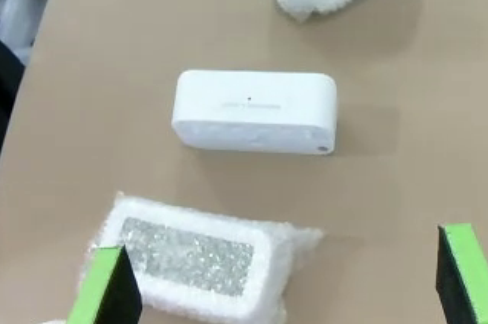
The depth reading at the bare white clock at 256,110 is 44.1 cm.
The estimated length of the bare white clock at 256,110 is 13.3 cm.
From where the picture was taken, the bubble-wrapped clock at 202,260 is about 40.2 cm away.
